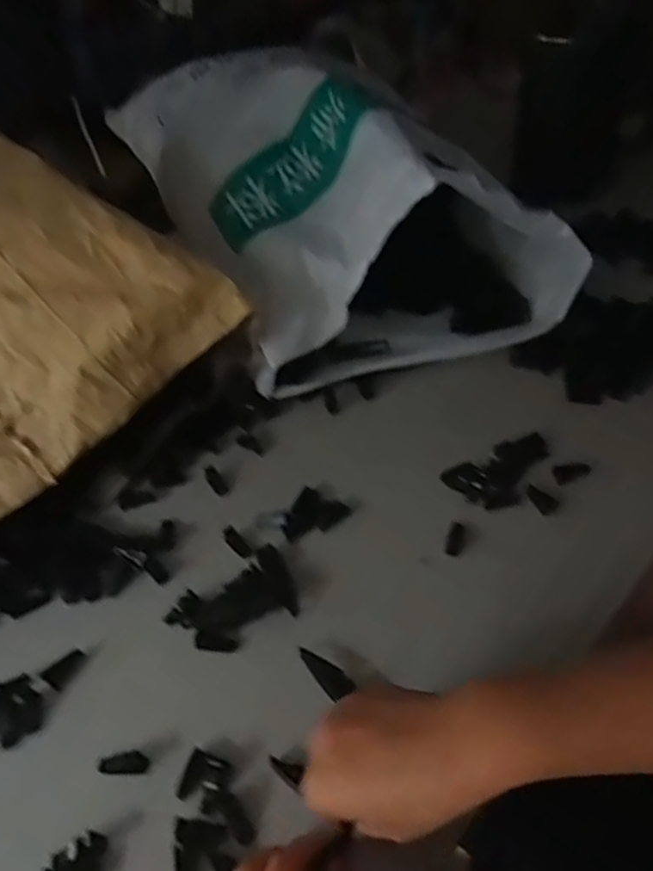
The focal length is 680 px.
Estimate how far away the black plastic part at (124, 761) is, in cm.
43.4
